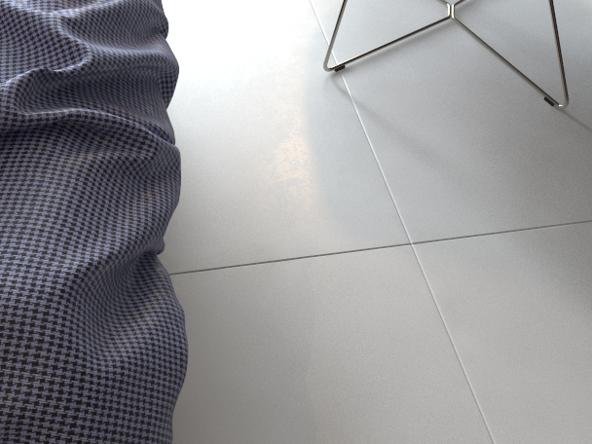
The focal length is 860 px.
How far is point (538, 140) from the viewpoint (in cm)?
202

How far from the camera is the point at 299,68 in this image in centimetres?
217

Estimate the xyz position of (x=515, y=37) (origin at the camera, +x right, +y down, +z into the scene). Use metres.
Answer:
(0.59, -0.49, 2.30)

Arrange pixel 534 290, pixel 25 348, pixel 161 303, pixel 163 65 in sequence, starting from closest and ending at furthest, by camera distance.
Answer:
pixel 25 348
pixel 161 303
pixel 163 65
pixel 534 290

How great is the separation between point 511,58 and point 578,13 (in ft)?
1.04

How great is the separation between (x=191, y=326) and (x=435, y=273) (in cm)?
49

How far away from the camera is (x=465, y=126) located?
80.6 inches

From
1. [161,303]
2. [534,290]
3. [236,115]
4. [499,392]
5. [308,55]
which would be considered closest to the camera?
[161,303]

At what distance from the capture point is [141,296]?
1.21 m

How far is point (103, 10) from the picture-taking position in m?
1.39

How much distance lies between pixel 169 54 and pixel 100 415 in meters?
0.72

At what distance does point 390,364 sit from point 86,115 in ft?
2.40

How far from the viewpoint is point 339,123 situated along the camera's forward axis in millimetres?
2033

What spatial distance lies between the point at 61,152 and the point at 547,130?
1.27m

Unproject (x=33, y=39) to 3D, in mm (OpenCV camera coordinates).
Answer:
(-406, -281, 1287)

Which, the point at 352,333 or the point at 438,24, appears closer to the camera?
the point at 352,333

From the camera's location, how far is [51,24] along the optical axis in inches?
50.3

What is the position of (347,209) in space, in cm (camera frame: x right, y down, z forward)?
(11, -3, 185)

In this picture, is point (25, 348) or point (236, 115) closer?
point (25, 348)

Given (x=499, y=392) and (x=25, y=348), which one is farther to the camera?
(x=499, y=392)

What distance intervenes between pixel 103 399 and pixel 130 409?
0.05m

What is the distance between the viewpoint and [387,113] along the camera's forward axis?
81.3 inches

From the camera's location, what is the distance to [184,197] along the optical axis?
1.85 m
